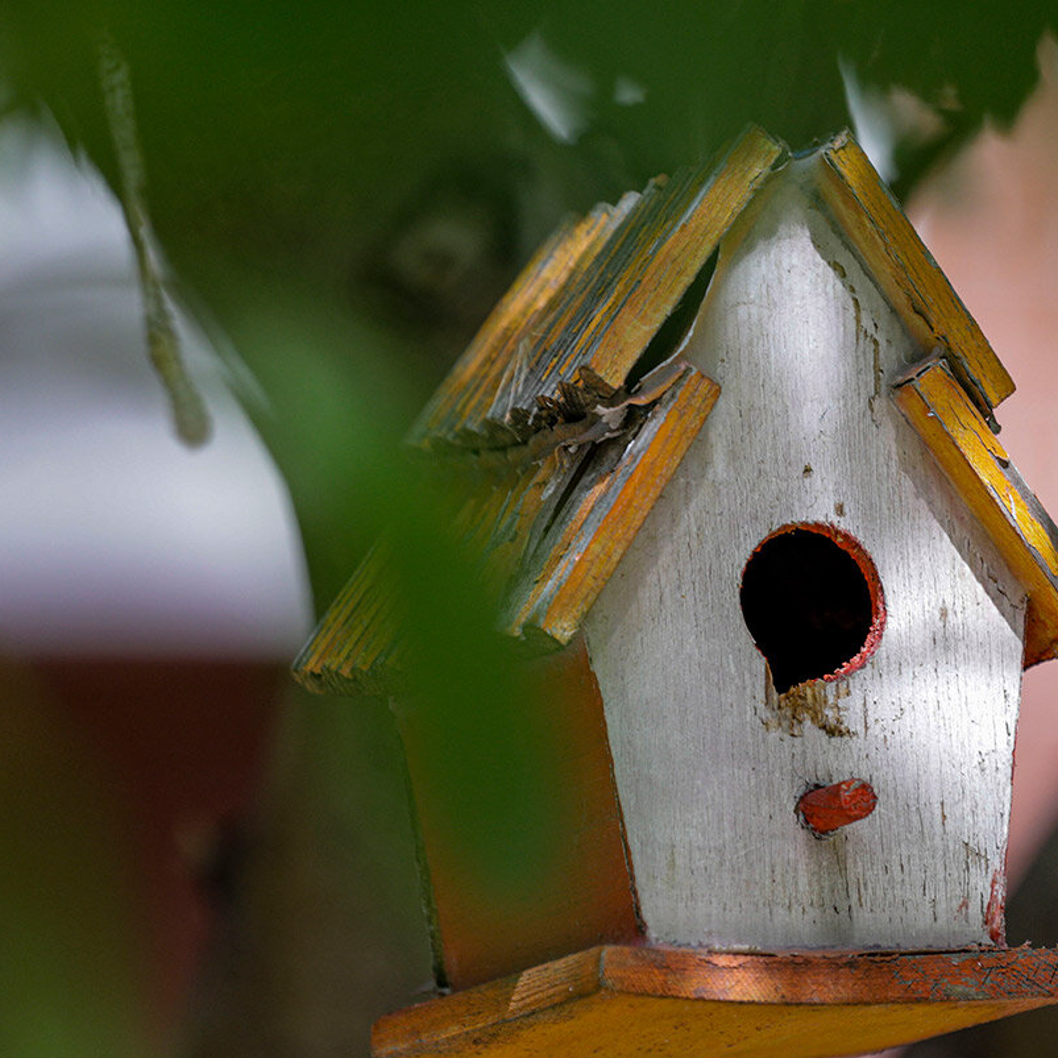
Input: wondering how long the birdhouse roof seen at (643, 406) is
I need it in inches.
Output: 6.0 in
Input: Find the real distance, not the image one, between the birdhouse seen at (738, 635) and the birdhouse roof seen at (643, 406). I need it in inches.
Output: 2.2 in
